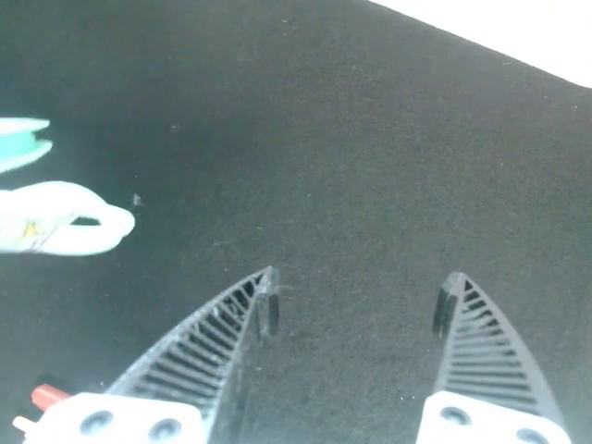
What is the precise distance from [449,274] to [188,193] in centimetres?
18.9

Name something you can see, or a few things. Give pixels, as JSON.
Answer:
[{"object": "zipper tag", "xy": [60, 223]}]

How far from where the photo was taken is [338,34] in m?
0.33

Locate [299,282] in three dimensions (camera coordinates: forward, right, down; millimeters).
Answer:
(282, 4, 44)

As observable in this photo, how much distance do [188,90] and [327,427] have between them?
0.839ft

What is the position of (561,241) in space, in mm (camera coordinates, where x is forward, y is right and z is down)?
(290, 184, 17)

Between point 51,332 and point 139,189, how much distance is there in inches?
4.31

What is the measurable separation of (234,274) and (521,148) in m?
0.23

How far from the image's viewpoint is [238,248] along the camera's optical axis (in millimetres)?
289

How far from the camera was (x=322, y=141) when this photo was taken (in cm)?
30.9

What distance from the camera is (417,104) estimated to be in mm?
316

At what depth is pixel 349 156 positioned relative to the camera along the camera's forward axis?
1.003 ft

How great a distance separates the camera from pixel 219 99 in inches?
12.53

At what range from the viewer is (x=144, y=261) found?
0.940 ft

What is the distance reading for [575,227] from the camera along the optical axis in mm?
292
